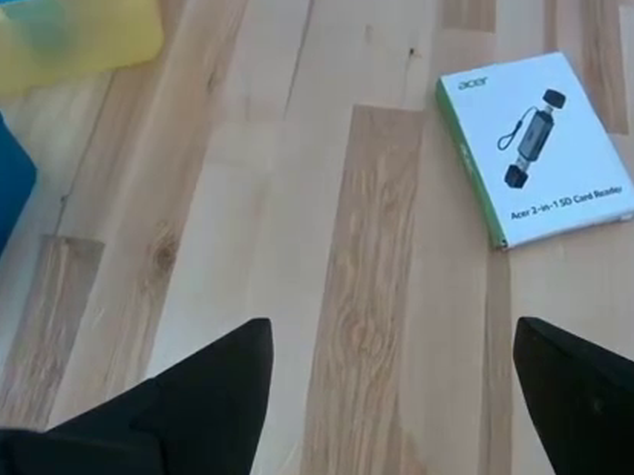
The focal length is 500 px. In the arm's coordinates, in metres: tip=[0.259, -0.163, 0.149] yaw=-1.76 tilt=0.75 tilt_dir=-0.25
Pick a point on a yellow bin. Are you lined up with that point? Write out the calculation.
Yellow bin: at (29, 40)
Where the gripper would land if lowered vertically: (358, 412)
Error right in the image ≈ -0.201 m
Error up in the image ≈ 0.213 m
Image right, in the arm's axes = (cos(yaw), sin(yaw)) = (cos(-1.76), sin(-1.76)) = (-0.188, -0.982)
Image up, in the arm's axes = (-sin(yaw), cos(yaw)) = (0.982, -0.188)
Move = error right * image right + error up * image up = -0.201 * (-0.188, -0.982) + 0.213 * (0.982, -0.188) = (0.247, 0.157) m
New position = tip + move = (0.259, -0.163) + (0.247, 0.157) = (0.506, -0.006) m
Distance to move = sqrt(0.247^2 + 0.157^2) = 0.293 m
Lined up (within 0.02 m)? 0.293 >= 0.02, so no
